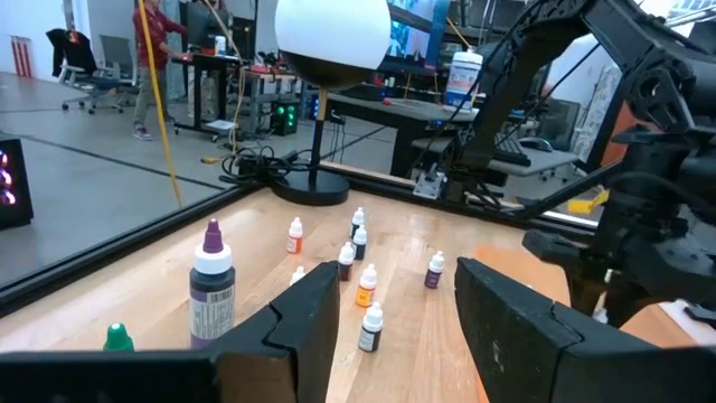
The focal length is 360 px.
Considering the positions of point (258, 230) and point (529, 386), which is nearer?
point (529, 386)

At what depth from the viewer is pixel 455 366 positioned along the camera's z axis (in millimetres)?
338

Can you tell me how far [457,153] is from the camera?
706mm

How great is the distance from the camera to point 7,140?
1.939 meters

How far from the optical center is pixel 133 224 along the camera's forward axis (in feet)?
7.425

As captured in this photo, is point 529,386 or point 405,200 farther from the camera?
point 405,200

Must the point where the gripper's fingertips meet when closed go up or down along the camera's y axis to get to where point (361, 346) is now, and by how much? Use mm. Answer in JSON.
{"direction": "down", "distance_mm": 113}

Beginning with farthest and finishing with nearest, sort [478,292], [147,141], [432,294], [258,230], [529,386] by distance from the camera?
[147,141]
[258,230]
[432,294]
[478,292]
[529,386]

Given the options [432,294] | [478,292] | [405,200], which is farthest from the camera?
[405,200]

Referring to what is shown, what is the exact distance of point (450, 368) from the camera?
1.093ft

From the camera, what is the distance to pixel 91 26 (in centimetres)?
454.5

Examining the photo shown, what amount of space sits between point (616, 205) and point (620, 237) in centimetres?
3.0

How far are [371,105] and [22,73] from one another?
6163mm

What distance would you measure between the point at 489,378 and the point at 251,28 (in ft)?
16.140

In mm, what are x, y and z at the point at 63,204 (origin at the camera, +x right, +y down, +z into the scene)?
(-1976, -9, 2376)

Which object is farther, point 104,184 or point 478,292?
point 104,184

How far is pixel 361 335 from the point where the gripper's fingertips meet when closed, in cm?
25.3

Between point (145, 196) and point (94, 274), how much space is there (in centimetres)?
267.0

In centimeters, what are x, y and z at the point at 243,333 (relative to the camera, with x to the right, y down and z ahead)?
(-2.1, 2.2, 6.3)

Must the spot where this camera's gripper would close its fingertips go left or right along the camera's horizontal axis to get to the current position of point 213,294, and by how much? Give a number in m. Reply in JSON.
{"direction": "left", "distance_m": 0.124}

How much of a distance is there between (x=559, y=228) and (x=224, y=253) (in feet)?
2.164

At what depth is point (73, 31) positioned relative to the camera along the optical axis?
4483 mm

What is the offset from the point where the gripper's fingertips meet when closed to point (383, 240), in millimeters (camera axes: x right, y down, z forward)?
(25, 35, 465)

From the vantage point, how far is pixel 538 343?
64mm

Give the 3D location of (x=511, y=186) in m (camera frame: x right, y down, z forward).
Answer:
(0.422, -0.054, 1.013)

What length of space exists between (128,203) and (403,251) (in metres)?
2.611

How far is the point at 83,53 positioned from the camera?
4.572 metres
